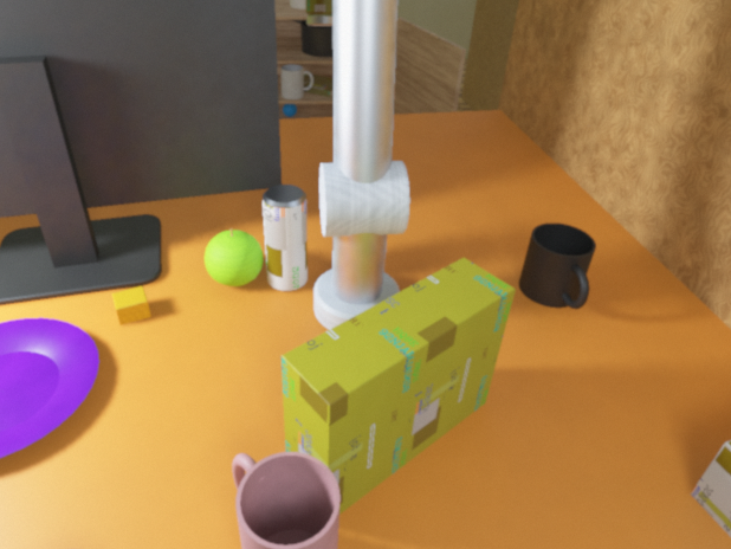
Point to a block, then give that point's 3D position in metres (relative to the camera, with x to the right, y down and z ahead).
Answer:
[131,305], at (-0.277, 0.037, 0.650)

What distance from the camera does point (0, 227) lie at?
0.805 m

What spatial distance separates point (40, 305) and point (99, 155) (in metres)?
0.202

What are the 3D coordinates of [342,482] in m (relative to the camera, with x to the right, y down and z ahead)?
(-0.020, 0.169, 0.467)

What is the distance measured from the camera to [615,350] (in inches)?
26.63

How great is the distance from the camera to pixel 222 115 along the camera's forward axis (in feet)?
2.275

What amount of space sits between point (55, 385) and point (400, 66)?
1.575m

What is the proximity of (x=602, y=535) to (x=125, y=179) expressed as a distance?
2.130 ft

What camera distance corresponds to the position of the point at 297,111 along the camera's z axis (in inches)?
87.35

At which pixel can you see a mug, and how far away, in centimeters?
(557,271), 69.8 centimeters

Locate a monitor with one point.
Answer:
(62, 69)

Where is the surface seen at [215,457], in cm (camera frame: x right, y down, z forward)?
(-14.2, 17.2, 53.0)

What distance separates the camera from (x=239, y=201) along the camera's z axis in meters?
0.899

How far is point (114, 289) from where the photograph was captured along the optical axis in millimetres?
706

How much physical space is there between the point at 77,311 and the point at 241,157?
285 millimetres

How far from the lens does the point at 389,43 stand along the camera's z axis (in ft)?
1.709

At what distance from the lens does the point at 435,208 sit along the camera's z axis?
2.989 ft
